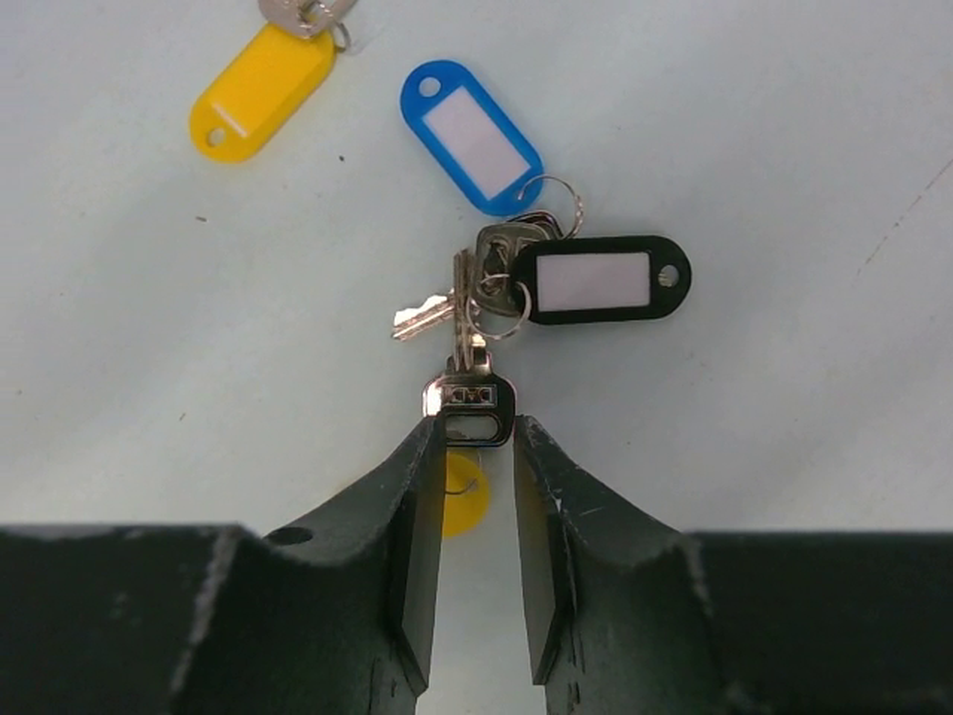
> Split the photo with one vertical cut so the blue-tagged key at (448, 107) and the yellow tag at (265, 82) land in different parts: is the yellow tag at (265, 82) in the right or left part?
left
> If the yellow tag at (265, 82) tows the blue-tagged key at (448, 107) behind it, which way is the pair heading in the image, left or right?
left
